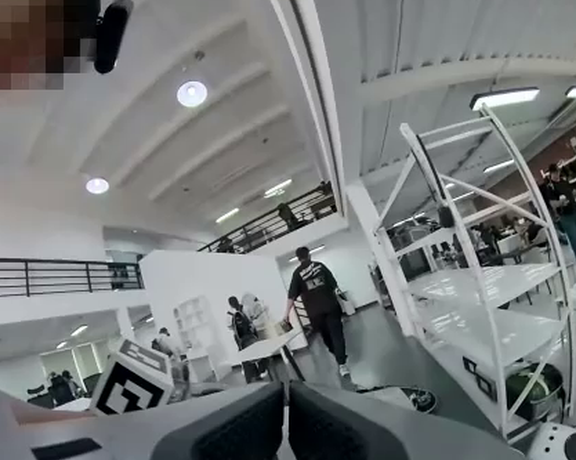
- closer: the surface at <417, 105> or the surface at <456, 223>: The surface at <456, 223>.
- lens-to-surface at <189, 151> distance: 5.87 m.
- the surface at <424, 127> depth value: 2.59 m.
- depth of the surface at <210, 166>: 6.70 m.
